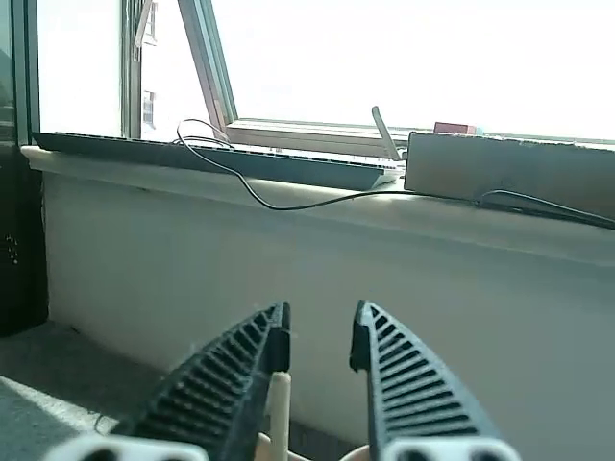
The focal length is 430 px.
Query: Is the distance from the camera to the windowsill at pixel [289, 197] greater than the distance to the point at [501, 223]? Write 1 for yes and 0 for no.
Result: 1
Query: Let me know the depth of the point at [191, 351]. I need it in millimetres. A rough figure will do. Leave out the unit.
Result: 575
Query: Work out how far the point at [191, 351] is from the windowsill at pixel [289, 197]. I need it in millimetres. A rough figure will do. Leave out the unit.
Result: 281
Query: Depth of the point at [536, 416] from the viewer, in millimetres? A rough figure will do. Leave out the unit.
Result: 390
Query: Please identify which of the point at [199, 413] and the point at [598, 436] is nearest the camera.
Result: point at [199, 413]
Query: Please tell me the depth of the point at [437, 149] as seen from the camera. I need it in millimetres. A rough figure will do. Leave out the unit.
Result: 371
